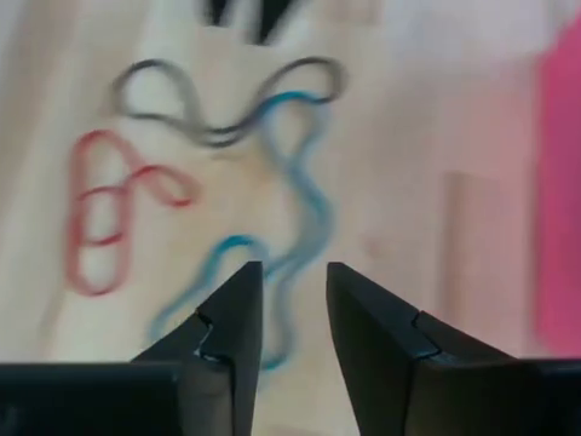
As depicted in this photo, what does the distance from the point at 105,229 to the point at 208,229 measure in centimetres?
5.2

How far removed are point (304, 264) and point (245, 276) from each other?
104 millimetres

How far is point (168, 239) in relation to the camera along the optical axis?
0.639ft

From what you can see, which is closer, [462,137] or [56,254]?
[56,254]

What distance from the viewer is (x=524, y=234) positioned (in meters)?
0.204

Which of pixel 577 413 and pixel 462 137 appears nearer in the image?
pixel 577 413

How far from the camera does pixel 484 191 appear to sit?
0.681 ft

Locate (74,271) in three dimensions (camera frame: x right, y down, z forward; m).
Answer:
(-0.108, 0.027, 0.189)

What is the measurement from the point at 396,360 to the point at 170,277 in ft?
0.475

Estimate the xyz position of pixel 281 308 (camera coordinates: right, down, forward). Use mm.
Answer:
(-5, 43, 190)

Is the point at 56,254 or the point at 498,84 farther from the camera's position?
the point at 498,84

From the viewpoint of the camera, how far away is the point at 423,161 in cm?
21.0

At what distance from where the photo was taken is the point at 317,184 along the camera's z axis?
205 mm

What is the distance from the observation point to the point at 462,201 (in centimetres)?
20.6

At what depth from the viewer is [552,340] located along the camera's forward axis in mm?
181

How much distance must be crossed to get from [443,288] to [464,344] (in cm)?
13.7

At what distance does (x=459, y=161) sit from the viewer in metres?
0.211

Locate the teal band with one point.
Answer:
(298, 182)
